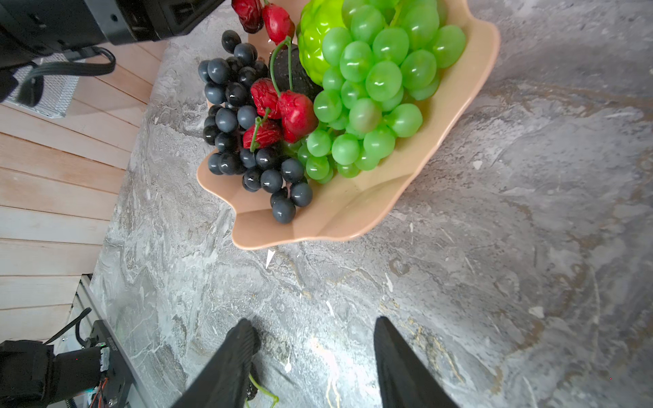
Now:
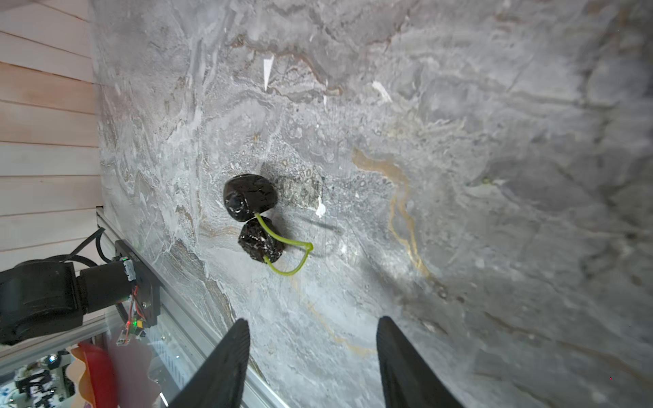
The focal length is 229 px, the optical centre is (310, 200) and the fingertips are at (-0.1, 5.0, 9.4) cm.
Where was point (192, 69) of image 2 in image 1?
[218, 222]
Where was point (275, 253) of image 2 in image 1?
[251, 395]
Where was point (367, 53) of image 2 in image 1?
[325, 283]
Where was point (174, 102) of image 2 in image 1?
[197, 235]
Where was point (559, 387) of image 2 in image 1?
out of view
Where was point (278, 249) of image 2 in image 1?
[254, 392]
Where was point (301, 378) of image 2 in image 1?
out of view
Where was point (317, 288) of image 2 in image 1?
out of view
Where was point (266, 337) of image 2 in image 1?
out of view
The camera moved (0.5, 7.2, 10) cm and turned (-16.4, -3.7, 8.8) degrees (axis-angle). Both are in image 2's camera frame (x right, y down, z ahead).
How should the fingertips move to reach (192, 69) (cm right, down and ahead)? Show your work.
In image 1: (218, 222)
Lens distortion: small, but non-square pixels can throw off triangulation
Depth by eye ≈ 21.2 cm
Right of the camera ≈ -10.9 cm
Down from the camera ≈ -11.4 cm
Offset = (right, down, depth) − fingertips = (-10.9, -11.4, 21.2) − (-0.1, 5.0, 9.4) = (-10.8, -16.4, 11.8) cm
Between the fingers? no
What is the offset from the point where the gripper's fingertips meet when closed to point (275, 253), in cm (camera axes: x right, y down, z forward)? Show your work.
In image 1: (251, 395)
Lens distortion: small, but non-square pixels can throw off triangulation
Depth by eye ≈ 14.0 cm
Right of the camera ≈ -2.2 cm
Down from the camera ≈ 3.1 cm
Offset = (right, down, depth) − fingertips = (-2.2, 3.1, 14.0) − (-0.1, 5.0, 9.4) = (-2.1, -1.9, 4.6) cm
Between the fingers? no
